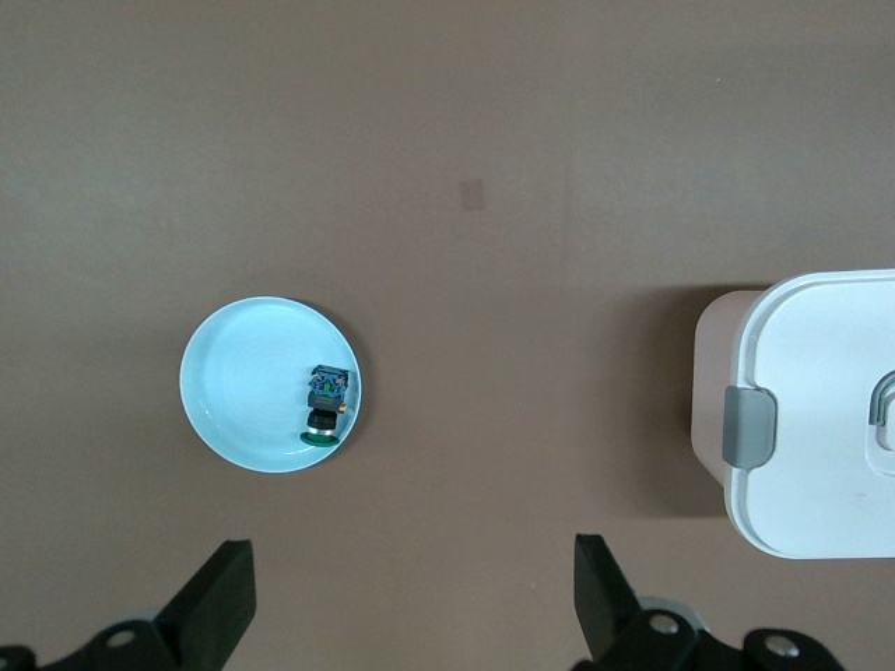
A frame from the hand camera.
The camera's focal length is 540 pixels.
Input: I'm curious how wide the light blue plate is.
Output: About 18.3 cm.
